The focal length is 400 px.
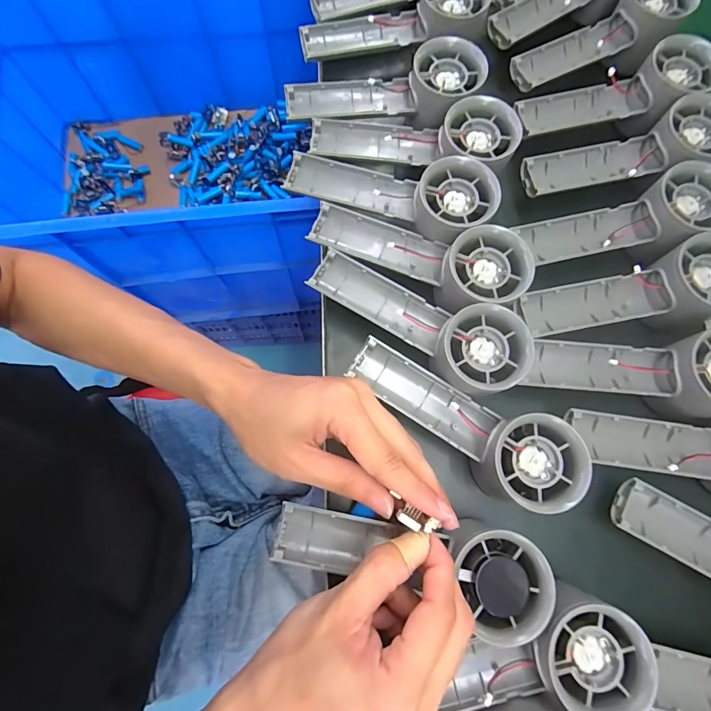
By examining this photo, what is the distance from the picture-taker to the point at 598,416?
27.3 cm

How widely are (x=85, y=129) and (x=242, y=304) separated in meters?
0.497

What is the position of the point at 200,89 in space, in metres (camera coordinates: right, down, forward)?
(-0.296, -0.511, 0.765)

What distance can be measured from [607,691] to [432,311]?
0.241 m

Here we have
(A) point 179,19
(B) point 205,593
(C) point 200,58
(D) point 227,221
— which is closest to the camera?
(B) point 205,593

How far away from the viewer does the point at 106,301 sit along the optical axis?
30.0 cm

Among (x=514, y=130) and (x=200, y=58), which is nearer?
(x=514, y=130)

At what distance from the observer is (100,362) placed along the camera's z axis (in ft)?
1.005

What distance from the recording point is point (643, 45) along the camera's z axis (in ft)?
1.164

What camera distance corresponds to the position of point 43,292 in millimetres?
294

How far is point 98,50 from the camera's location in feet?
2.233

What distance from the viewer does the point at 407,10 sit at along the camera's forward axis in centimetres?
35.7

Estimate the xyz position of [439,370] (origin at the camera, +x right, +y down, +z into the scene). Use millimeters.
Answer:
(58, 10, 278)

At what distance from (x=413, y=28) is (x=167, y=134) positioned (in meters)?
0.640

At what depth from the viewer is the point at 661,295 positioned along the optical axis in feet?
0.950

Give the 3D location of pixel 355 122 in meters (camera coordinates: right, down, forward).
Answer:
(0.000, -0.192, 0.328)

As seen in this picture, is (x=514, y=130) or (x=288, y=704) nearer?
(x=288, y=704)

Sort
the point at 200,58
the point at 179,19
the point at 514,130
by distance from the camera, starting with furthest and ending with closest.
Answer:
the point at 200,58 → the point at 179,19 → the point at 514,130

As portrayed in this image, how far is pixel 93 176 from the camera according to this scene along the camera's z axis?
2.542ft

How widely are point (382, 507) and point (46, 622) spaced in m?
0.230

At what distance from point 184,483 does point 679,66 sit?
57.1 centimetres

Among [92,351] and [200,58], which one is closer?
[92,351]

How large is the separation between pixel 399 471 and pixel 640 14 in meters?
0.436
